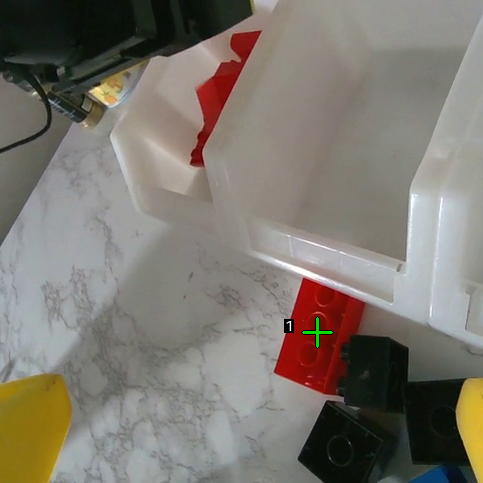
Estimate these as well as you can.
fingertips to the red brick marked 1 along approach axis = 10 centimeters
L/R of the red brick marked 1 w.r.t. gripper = Right
